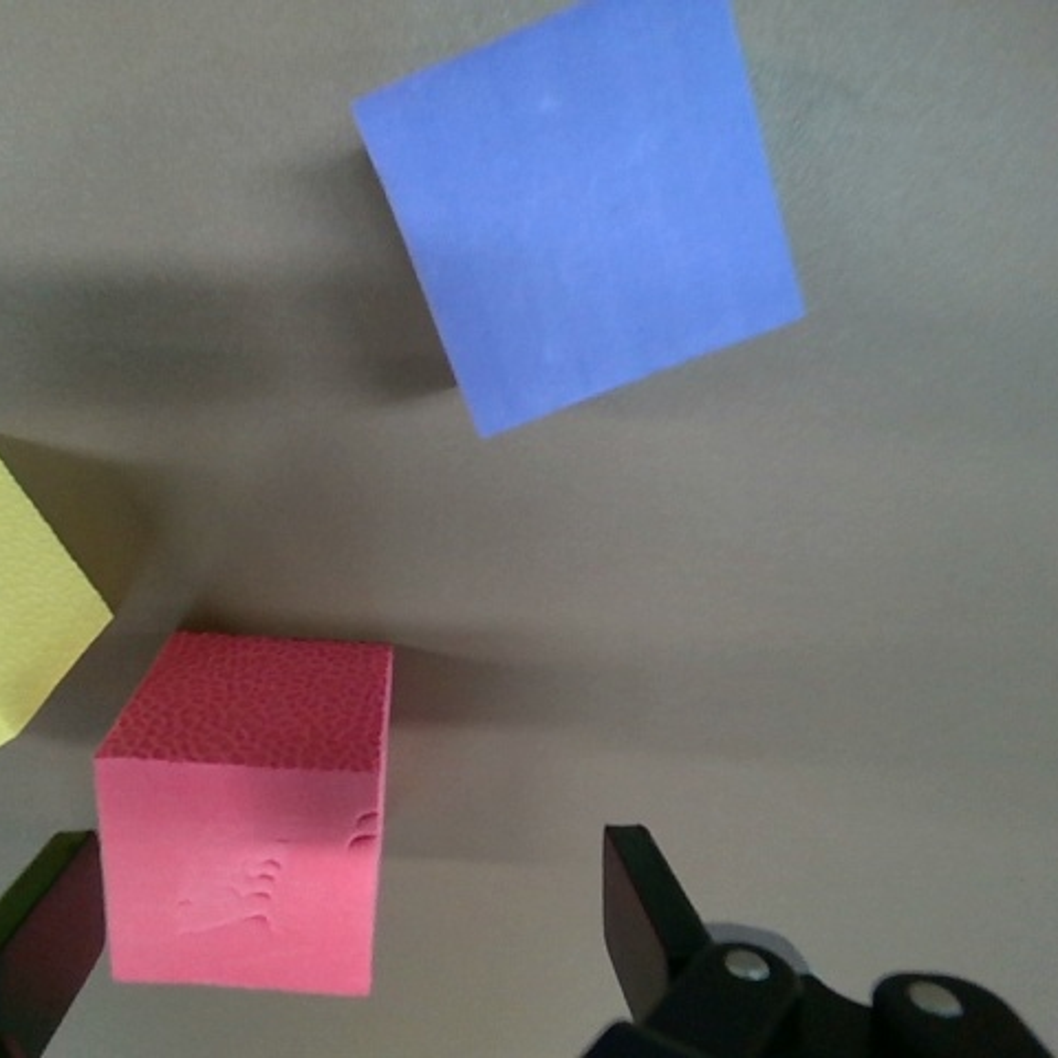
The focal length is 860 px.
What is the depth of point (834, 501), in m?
0.216
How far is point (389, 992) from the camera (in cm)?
27.1
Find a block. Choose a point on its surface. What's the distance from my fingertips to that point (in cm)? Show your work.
Where the fingertips would meet: at (352, 843), depth: about 16.4 cm
Block: at (239, 765), depth: about 17.9 cm
Ahead = object depth - fingertip depth = 17.9 - 16.4 = 1.5 cm
Right of the fingertips: about -2.5 cm
Down from the fingertips: about -1.1 cm
Total distance = sqrt(ahead^2 + right^2 + down^2) = sqrt(1.5^2 + (-2.5)^2 + (-1.1)^2) = 3.1 cm
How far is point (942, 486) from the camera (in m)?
0.215
